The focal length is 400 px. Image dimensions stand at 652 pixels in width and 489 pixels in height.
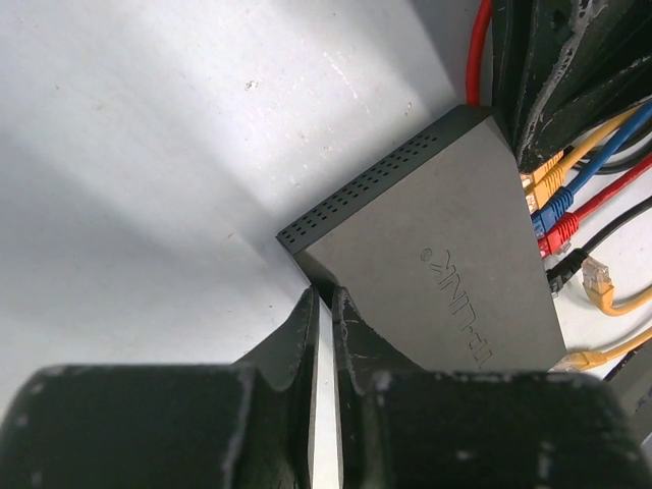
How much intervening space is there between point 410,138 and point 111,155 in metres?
0.11

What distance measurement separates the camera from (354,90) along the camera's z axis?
14.0cm

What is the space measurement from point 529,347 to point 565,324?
7.6 centimetres

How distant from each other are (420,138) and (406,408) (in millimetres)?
137

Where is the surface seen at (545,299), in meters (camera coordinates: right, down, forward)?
(0.103, 0.024, 0.189)

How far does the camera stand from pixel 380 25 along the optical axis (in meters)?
0.14

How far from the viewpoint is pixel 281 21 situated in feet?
0.41

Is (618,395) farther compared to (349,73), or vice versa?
(618,395)

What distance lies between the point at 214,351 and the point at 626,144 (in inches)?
8.74

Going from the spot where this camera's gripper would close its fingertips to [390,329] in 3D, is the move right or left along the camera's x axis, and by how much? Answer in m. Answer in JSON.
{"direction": "right", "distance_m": 0.026}

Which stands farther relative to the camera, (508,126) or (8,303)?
(508,126)

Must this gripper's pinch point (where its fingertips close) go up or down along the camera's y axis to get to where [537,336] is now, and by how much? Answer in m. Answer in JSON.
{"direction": "down", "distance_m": 0.027}

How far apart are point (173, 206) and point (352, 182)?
0.07 metres

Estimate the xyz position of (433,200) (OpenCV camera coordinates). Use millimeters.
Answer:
(38, -17, 145)

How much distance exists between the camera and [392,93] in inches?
5.77

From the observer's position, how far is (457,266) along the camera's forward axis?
159 millimetres

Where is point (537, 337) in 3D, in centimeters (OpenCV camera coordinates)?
(10.4, 4.5, 19.7)

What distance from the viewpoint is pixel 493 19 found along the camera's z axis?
0.445ft

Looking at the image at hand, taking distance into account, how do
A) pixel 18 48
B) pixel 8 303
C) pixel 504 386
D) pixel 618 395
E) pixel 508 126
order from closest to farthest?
pixel 504 386, pixel 18 48, pixel 8 303, pixel 508 126, pixel 618 395

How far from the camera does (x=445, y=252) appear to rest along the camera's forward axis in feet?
0.51

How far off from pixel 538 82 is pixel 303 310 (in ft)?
0.34

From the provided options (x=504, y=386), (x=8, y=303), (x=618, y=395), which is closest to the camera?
(x=504, y=386)

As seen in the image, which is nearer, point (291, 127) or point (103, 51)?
point (103, 51)

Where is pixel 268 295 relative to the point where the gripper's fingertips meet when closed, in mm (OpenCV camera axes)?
(-23, 2, 10)

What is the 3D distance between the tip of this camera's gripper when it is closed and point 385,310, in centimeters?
2.4

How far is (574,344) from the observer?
0.872 ft

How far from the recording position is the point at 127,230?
0.424 feet
